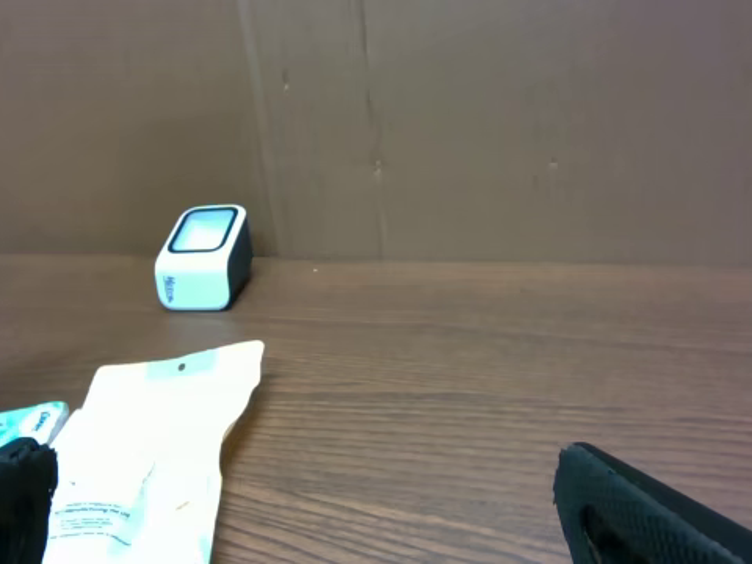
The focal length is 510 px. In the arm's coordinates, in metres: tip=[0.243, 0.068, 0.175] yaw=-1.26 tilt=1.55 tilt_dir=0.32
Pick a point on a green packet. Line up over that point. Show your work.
Green packet: pixel (35, 422)
Spot straight below the gripper: below the image
Gap right in the image ≈ -0.235 m
Gap up in the image ≈ 0.226 m
Image right, in the arm's axes = (cos(yaw), sin(yaw)) = (cos(-1.26), sin(-1.26)) = (0.306, -0.952)
Image up, in the arm's axes = (-sin(yaw), cos(yaw)) = (0.952, 0.306)
Move = gap right × image right + gap up × image up = -0.235 × (0.306, -0.952) + 0.226 × (0.952, 0.306) = (0.143, 0.293) m
Goal = tip + move = (0.243, 0.068) + (0.143, 0.293) = (0.386, 0.361) m
Distance to move = √(0.143² + 0.293²) = 0.326 m
Lined up before the move (within 0.02 m)? 0.326 ≥ 0.02, so no
